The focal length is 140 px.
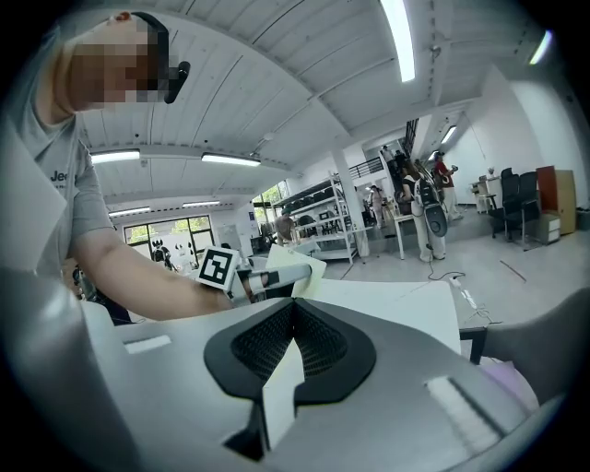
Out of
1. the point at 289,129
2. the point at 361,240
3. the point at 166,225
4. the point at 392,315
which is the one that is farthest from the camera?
the point at 166,225

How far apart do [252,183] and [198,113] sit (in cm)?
325.7

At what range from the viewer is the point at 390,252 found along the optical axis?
269.4 centimetres

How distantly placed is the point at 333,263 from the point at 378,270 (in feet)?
3.827

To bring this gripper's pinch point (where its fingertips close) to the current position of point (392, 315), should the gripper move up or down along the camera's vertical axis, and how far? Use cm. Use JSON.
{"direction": "down", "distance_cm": 16.2}

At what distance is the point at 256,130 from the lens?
7.132ft

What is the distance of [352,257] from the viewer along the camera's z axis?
3.127 metres

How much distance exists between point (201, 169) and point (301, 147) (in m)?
2.485

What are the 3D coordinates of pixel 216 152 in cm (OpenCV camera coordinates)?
(-162.3, -156.0, 237.6)

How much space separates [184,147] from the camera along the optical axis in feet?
6.104

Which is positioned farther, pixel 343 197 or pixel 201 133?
pixel 343 197

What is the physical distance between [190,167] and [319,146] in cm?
313.0

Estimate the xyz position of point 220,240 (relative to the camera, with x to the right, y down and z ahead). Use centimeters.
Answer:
(-279.3, 37.9, 475.8)

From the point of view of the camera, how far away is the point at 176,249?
4034 mm

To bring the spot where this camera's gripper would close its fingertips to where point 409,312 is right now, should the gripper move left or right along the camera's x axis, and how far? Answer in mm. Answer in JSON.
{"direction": "right", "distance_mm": 287}

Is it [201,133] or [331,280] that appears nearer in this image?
[331,280]

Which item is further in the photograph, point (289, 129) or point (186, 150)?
point (289, 129)

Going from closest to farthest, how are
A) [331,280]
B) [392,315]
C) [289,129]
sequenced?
[392,315], [331,280], [289,129]

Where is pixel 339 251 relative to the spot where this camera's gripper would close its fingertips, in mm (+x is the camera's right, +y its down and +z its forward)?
(1059, 469, 3200)

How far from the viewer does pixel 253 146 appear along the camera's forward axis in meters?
2.627

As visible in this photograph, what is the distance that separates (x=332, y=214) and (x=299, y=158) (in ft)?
6.185

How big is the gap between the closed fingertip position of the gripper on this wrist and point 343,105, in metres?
2.985

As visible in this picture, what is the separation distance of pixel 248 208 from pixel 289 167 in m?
2.651

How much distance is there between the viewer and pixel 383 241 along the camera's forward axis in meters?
2.811

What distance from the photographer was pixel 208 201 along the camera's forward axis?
4188 mm

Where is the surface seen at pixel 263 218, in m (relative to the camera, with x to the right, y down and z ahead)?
(-1.336, -0.474, 5.458)

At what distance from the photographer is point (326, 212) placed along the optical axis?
313.9cm
